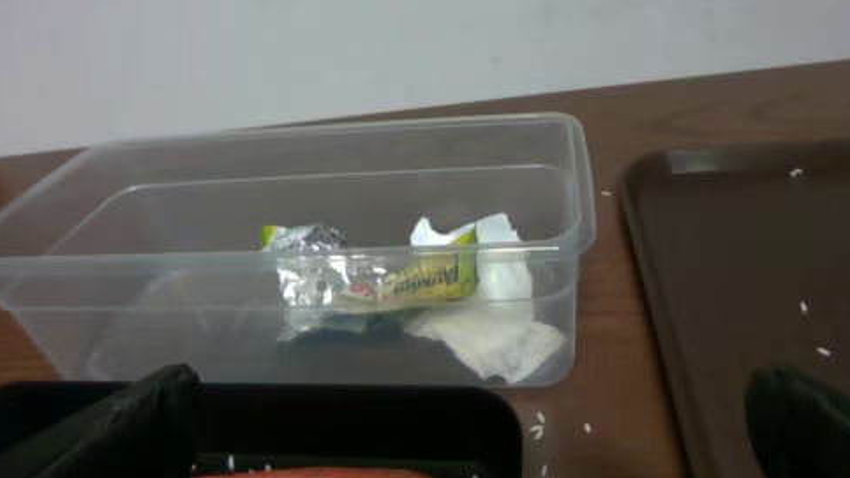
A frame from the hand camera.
Lining up the fingers on the black tray at column 436, row 431 means moving them 1.8 centimetres to the left and 13.7 centimetres down.
Compared with the jaws, the white tissue is off to the right.
In the gripper's forward direction, the gap from the tips to the white tissue measures 14.5 centimetres.
Moving straight along its axis, the tool tip reaches the level of the black tray at column 436, row 431 after 11.1 centimetres.
